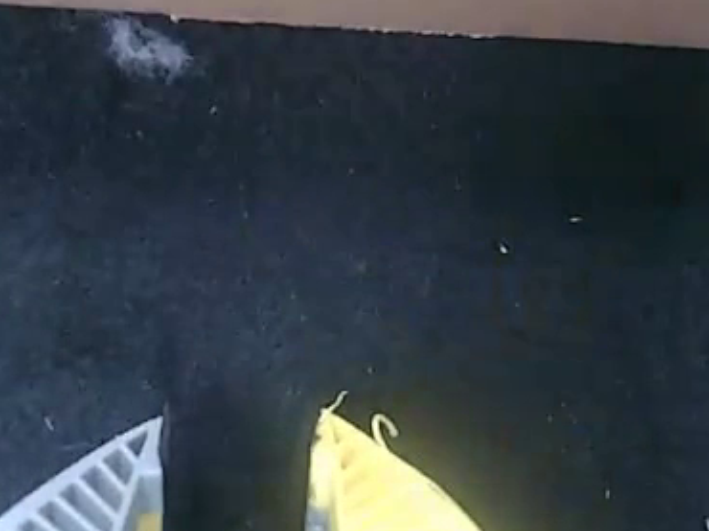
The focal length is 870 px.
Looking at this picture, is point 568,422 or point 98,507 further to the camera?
point 568,422

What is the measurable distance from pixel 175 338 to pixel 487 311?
59 mm

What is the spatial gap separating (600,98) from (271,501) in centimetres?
10.1

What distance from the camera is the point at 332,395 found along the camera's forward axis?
0.159 meters

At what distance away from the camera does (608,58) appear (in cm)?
18.2

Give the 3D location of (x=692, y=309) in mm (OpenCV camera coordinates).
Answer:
(64, 9, 175)

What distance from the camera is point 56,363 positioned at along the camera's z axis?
0.154m

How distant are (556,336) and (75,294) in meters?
0.091

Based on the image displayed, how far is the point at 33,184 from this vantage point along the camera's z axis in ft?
0.520

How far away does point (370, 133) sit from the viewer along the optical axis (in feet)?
0.562

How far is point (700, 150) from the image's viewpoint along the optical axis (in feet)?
0.595

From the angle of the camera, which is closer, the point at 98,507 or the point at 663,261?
the point at 98,507

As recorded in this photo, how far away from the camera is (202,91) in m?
0.167

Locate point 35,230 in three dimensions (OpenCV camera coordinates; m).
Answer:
(-0.059, -0.007, 0.157)

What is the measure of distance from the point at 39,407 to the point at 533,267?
96 millimetres

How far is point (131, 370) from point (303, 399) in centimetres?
3.2

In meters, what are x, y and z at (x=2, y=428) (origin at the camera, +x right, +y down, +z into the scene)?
(-0.062, 0.029, 0.147)

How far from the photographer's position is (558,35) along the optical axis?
0.179 m

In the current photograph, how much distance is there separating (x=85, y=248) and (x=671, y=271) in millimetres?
112

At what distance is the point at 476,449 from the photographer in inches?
6.38

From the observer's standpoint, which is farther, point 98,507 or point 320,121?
point 320,121
